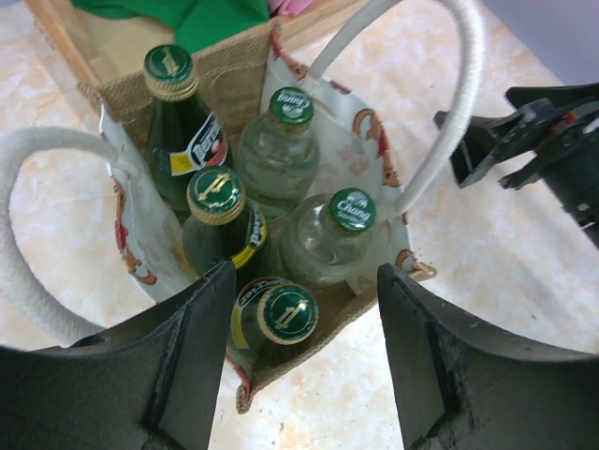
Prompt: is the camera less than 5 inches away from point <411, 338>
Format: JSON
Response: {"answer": true}

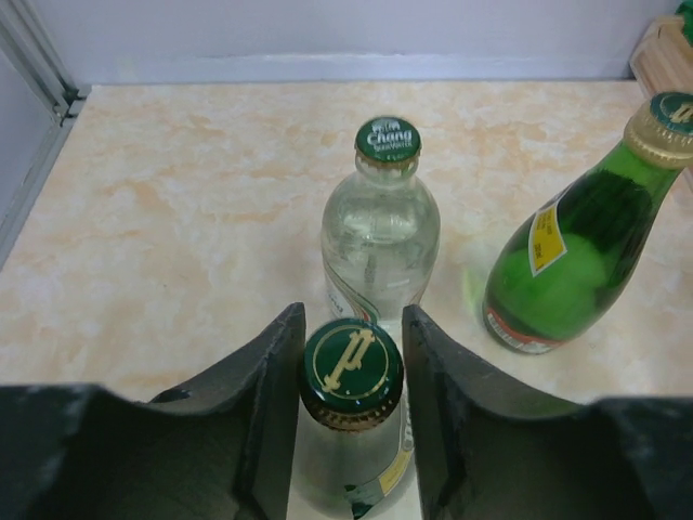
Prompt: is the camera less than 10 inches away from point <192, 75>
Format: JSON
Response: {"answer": false}

